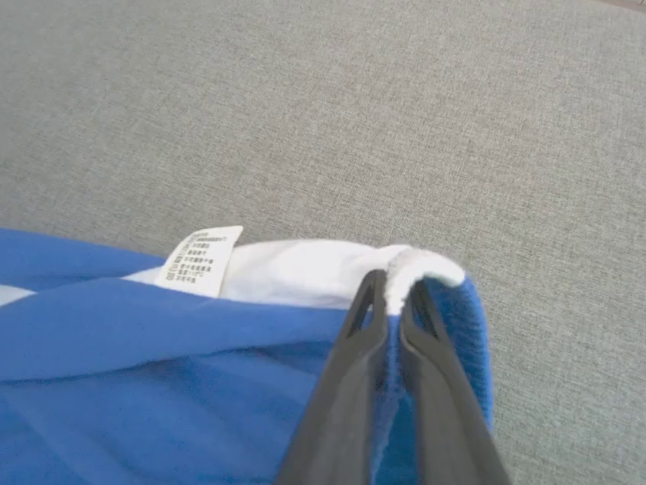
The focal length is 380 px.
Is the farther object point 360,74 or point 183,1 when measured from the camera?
point 183,1

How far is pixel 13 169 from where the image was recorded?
0.725ft

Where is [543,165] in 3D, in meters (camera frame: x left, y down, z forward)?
(-0.102, -0.036, 0.164)

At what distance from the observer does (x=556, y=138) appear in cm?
16.9

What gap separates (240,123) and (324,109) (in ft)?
0.14

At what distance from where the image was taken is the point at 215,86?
0.22 m

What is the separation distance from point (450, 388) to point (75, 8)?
1.103 ft

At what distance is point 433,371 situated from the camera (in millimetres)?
69

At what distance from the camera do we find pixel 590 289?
0.14 meters

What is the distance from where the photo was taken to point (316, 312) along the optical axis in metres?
0.12

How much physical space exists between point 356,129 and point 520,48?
0.349 feet

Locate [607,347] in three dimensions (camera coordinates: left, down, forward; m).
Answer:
(-0.109, 0.041, 0.131)

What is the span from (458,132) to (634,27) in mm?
135

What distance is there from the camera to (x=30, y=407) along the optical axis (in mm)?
149

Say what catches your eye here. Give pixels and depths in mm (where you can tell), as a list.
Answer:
- garment [119, 371]
- small white tag [201, 260]: 143 mm

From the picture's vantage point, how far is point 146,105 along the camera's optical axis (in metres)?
0.22

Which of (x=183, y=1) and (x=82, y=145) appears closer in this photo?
(x=82, y=145)

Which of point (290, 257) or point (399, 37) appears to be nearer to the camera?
point (290, 257)
